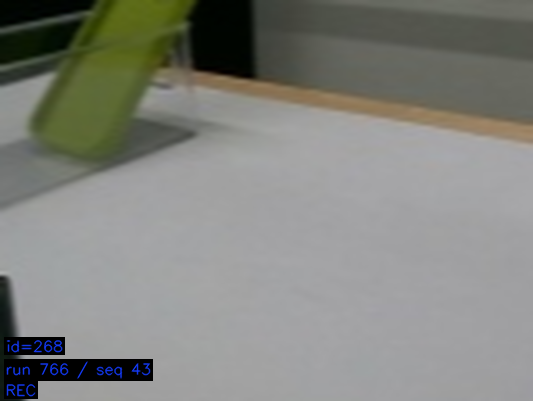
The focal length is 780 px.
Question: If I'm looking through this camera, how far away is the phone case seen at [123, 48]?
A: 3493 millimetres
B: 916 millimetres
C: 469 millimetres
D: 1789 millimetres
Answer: C: 469 millimetres

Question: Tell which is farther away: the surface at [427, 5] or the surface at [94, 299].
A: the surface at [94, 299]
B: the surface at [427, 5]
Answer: B: the surface at [427, 5]

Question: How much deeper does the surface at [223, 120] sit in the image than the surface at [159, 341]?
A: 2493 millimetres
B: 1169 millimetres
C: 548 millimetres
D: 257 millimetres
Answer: D: 257 millimetres

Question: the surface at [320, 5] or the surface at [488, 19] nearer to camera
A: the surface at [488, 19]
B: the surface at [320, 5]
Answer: A: the surface at [488, 19]

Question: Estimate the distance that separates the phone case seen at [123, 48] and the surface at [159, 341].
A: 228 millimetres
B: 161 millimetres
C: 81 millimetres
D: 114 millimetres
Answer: A: 228 millimetres

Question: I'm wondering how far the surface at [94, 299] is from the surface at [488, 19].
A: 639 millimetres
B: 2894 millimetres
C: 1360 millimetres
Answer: C: 1360 millimetres

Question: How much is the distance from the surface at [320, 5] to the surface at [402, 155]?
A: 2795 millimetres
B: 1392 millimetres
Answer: B: 1392 millimetres

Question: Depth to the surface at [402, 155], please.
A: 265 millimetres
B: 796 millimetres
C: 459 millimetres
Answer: C: 459 millimetres

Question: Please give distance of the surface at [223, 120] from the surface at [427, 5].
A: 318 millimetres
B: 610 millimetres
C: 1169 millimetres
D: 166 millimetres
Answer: C: 1169 millimetres

